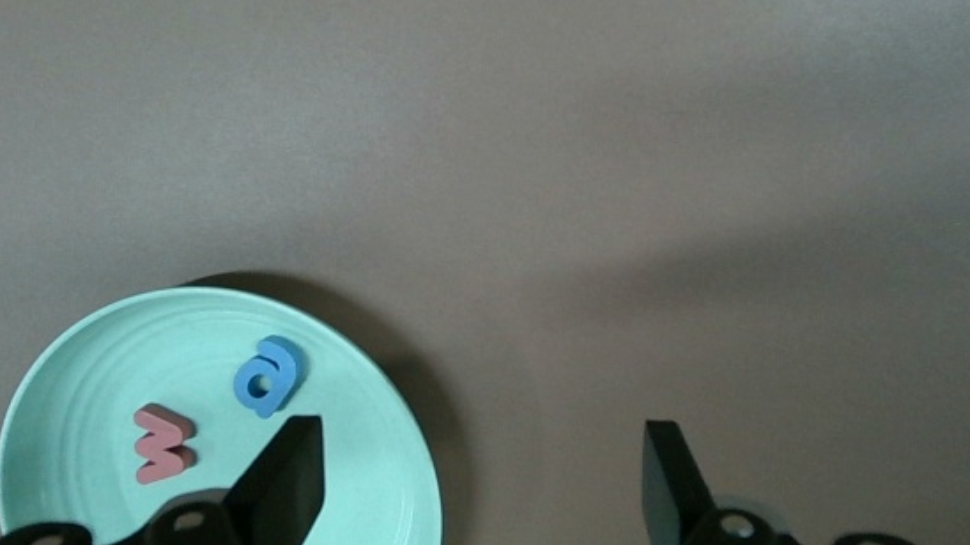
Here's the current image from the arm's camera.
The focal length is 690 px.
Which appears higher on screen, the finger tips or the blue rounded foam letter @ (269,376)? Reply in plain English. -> The blue rounded foam letter @ (269,376) is higher in the photo.
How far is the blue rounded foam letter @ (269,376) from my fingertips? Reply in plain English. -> The blue rounded foam letter @ (269,376) is located 17.1 cm from the end effector's fingertips.
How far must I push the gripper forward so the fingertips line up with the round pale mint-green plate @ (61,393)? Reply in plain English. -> The gripper's remaining advance to be level with the round pale mint-green plate @ (61,393) is 14.1 cm.
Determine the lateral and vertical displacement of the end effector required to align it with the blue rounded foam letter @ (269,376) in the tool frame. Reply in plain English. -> The sideways and vertical offset from the gripper's axis to the blue rounded foam letter @ (269,376) is 10.3 cm to the left and 2.5 cm down.
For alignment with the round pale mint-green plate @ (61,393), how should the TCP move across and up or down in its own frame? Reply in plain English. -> The sideways and vertical offset from the gripper's axis to the round pale mint-green plate @ (61,393) is 20.0 cm to the left and 3.6 cm down.
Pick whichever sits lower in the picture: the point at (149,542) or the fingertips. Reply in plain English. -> In the picture, the point at (149,542) appears lower than the fingertips.
